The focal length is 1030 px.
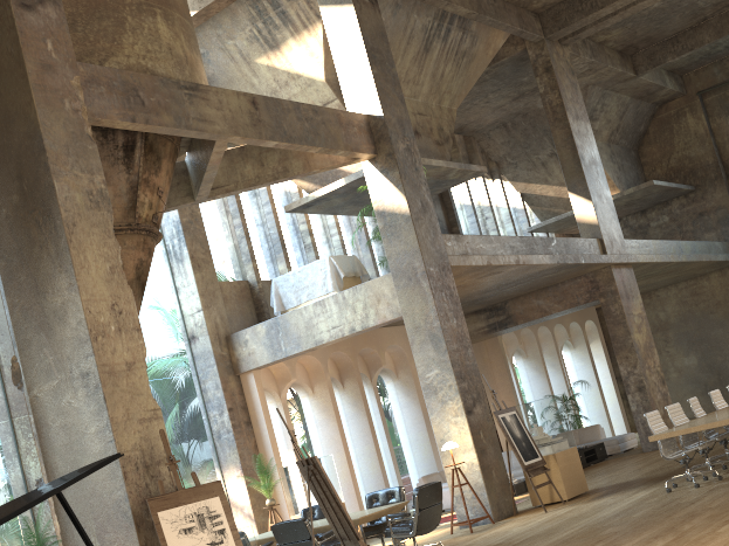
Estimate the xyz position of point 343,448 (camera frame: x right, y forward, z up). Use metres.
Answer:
(-0.40, 19.20, -3.31)

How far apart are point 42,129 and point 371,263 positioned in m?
13.2

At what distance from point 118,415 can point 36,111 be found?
2.90 meters

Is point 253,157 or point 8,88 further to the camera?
point 253,157

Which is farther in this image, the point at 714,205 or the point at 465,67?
the point at 714,205

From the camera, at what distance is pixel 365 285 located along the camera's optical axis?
1630 cm

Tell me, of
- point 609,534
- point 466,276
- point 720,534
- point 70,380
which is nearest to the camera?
point 720,534

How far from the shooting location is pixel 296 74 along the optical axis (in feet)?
59.9

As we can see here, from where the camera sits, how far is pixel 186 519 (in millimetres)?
8781

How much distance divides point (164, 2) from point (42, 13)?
10.6ft

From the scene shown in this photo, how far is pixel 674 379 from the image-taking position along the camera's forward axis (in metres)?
29.7

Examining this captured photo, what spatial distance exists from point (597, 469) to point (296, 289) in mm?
6832

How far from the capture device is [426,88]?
2060 cm

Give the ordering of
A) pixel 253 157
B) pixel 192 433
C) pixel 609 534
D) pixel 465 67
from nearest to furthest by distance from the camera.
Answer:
pixel 609 534 < pixel 253 157 < pixel 465 67 < pixel 192 433

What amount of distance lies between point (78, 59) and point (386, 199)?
5318mm

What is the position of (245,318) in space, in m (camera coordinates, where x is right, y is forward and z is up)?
(-2.19, 18.81, -0.84)

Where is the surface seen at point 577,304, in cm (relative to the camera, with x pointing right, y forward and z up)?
(444, 2163, -68)

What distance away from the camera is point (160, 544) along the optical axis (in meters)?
8.59

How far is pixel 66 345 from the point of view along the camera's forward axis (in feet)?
30.7

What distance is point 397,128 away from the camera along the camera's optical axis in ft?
51.8

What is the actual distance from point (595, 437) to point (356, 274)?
27.5 ft

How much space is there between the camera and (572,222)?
95.8ft
